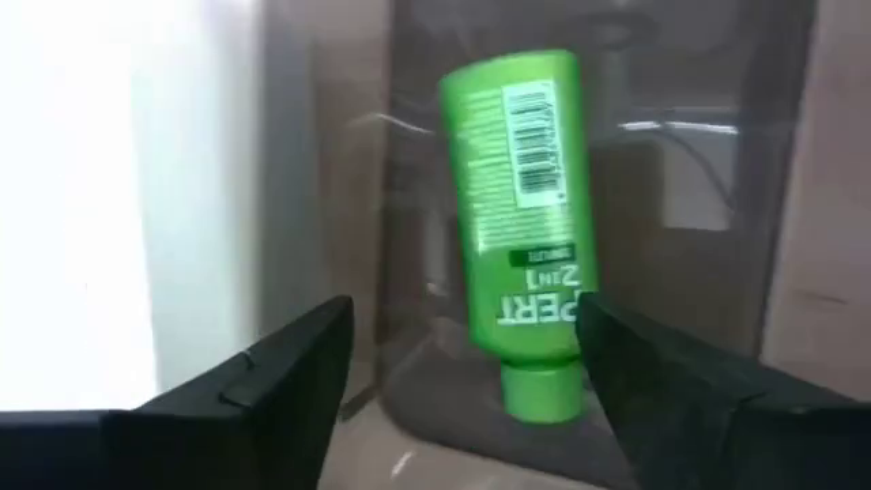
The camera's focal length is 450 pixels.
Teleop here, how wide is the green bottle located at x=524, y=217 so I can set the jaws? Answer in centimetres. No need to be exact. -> My estimate is 4 cm.
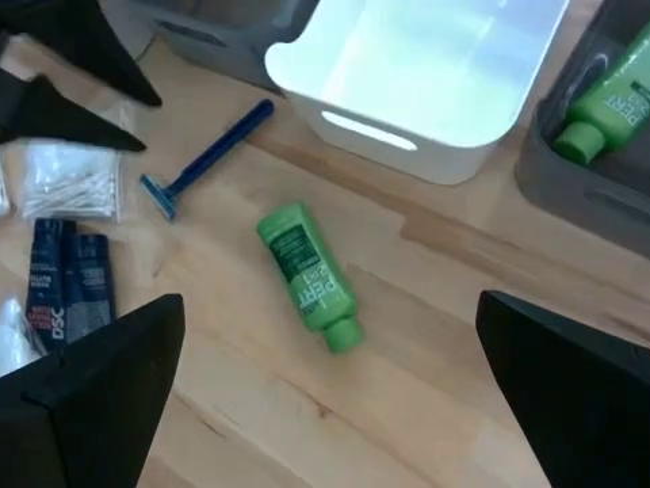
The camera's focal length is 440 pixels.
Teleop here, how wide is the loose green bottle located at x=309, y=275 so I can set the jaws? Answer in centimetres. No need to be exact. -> My estimate is 3 cm.
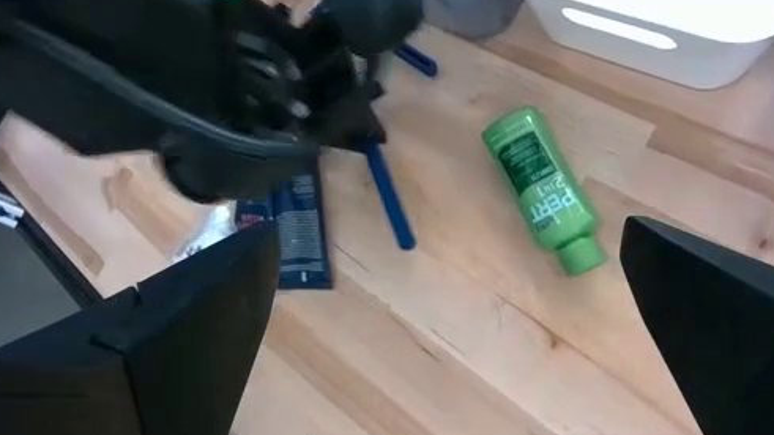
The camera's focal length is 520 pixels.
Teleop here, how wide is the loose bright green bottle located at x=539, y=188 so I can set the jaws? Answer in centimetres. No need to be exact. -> My estimate is 3 cm.
